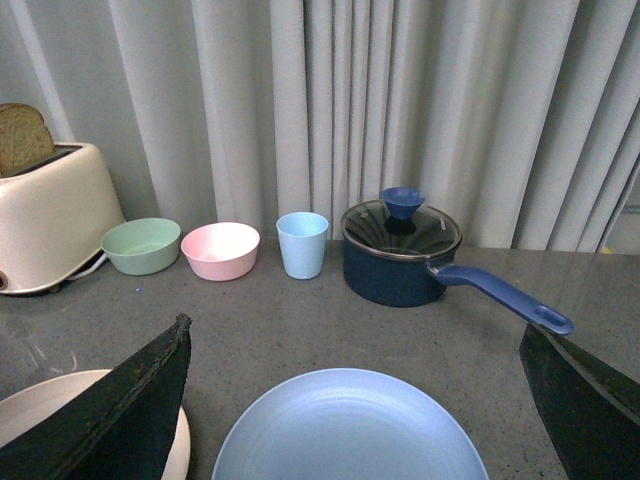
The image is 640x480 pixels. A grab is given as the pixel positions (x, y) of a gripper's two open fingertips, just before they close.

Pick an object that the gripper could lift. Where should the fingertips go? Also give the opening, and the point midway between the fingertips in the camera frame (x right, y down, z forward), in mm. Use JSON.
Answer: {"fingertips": [[272, 247], [331, 252]], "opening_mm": 87, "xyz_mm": [-27, 7, 577]}

